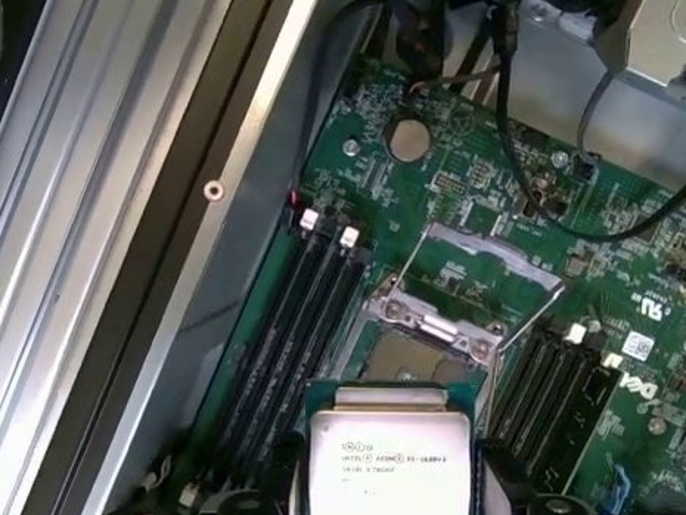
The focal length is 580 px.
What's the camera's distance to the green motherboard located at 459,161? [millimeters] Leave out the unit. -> 285
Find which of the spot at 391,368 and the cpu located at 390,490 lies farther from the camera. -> spot at 391,368
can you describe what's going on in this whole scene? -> a gripper is holding a processor above an open computer case with a green dell motherboard inside. the socket's metal frame is open, with dark memory slots on both sides of it. a few black cables run across the top, and metal rails run down the left.
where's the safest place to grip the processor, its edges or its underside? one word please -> edges
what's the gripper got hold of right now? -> it's holding a computer processor with a silver metal lid.
